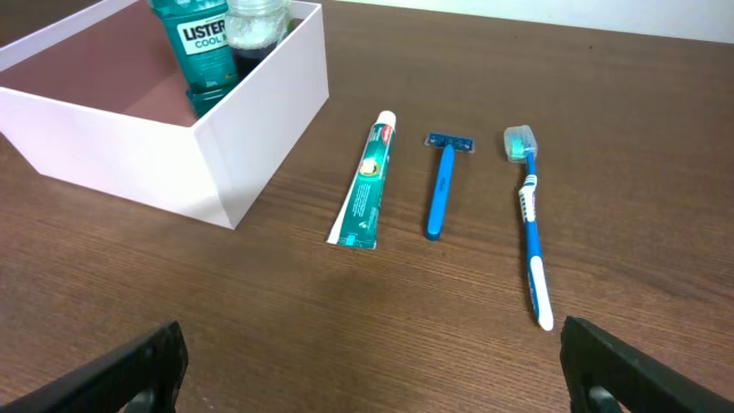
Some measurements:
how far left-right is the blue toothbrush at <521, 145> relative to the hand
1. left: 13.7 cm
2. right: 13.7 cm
2. right: 13.7 cm
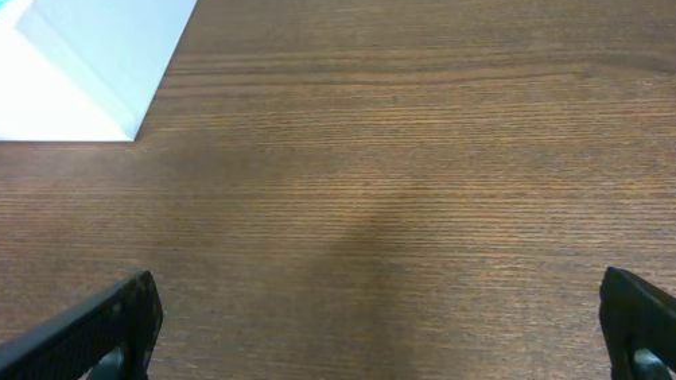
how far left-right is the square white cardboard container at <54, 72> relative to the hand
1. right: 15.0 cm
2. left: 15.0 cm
2. left: 15.0 cm
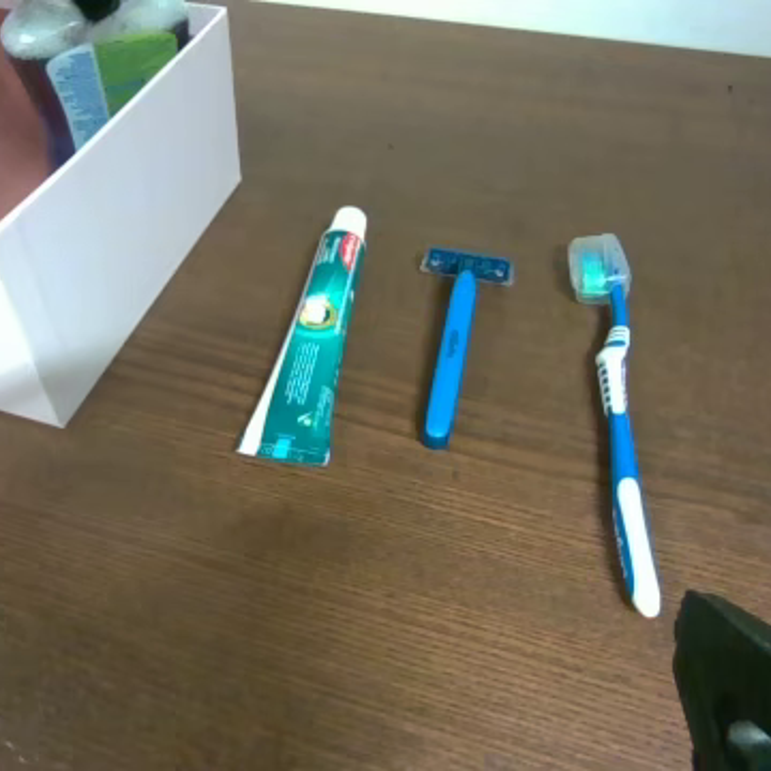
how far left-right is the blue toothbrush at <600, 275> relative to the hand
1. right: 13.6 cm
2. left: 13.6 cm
1. right: 13.6 cm
